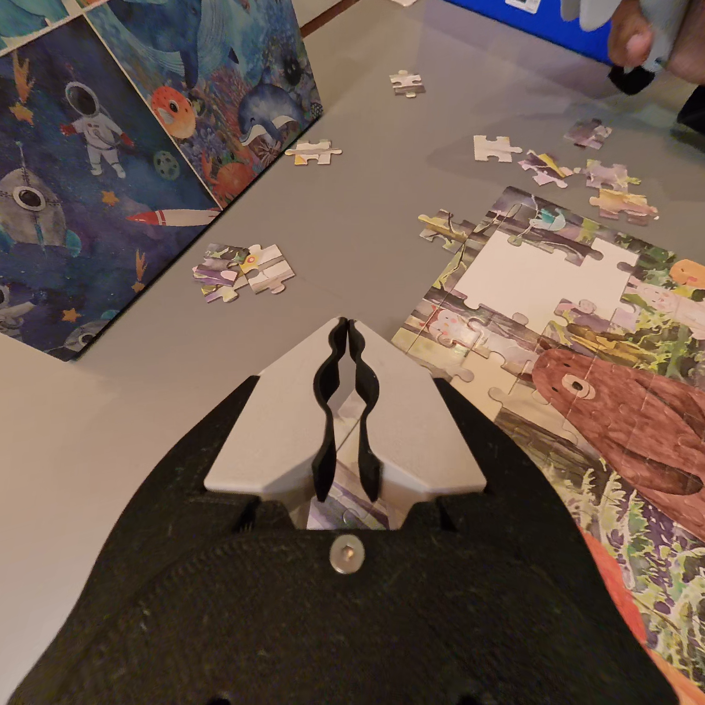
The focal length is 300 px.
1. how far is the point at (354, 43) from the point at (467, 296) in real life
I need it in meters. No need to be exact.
approx 0.36 m
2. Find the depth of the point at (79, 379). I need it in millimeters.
It's roughly 185 mm from the lens.
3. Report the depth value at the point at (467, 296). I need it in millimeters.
The point at (467, 296) sits about 202 mm away.
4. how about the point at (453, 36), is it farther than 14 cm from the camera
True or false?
true
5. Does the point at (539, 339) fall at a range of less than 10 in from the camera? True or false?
true
